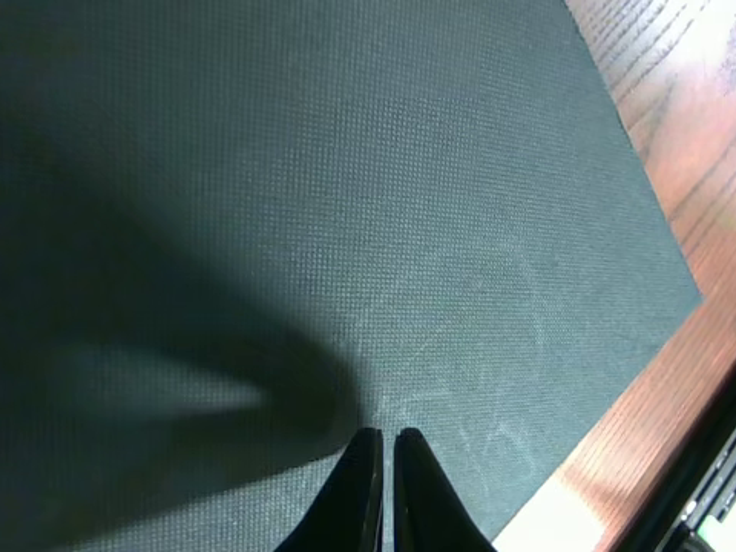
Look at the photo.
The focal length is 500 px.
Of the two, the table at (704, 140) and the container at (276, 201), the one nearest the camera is the container.
